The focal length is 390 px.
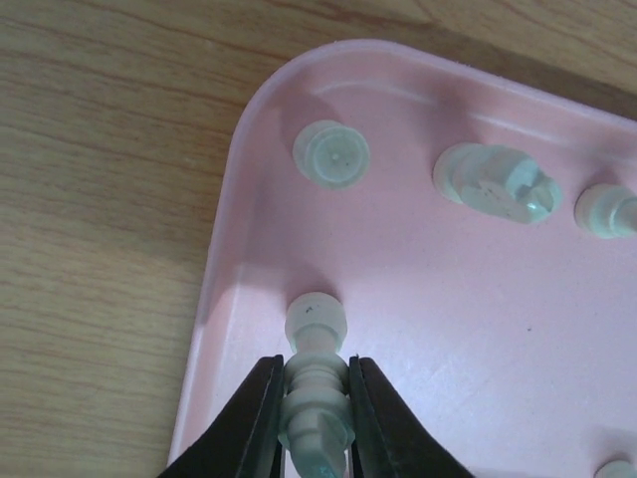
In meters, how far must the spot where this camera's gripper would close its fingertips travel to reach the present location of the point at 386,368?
0.043

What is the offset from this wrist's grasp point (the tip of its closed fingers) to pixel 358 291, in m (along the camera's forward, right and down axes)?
(0.026, 0.013, -0.019)

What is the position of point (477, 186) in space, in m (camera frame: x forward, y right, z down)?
(0.090, 0.038, -0.013)

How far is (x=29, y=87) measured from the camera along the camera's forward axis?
0.100m

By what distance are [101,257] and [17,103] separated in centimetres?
4.5

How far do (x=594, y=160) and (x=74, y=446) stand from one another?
0.628 feet

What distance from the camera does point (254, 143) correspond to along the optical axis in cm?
10.1

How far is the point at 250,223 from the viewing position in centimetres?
11.1

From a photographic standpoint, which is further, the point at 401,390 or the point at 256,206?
the point at 401,390

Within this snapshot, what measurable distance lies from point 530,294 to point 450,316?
2.8 centimetres

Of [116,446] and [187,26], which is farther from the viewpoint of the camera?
[116,446]

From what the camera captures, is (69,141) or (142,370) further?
(142,370)

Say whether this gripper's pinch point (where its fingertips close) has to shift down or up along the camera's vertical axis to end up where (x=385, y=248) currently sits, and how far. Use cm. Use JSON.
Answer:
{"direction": "up", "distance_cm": 3.2}

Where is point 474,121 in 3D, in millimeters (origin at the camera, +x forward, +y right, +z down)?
(109, 45, -34)

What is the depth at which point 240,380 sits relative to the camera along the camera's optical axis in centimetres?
12.6

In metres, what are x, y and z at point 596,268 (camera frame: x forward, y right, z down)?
(0.128, 0.093, 0.009)

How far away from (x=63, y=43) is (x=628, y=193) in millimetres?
160

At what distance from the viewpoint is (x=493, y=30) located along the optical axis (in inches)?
4.19

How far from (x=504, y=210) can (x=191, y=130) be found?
8.2 centimetres

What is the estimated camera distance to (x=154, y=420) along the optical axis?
0.428ft

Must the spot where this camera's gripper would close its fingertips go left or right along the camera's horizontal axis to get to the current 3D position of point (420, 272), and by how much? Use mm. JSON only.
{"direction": "right", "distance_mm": 32}

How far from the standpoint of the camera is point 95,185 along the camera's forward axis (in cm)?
10.8

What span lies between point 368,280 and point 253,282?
0.116 ft

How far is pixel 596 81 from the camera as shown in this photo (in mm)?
113

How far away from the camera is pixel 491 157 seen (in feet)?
0.287
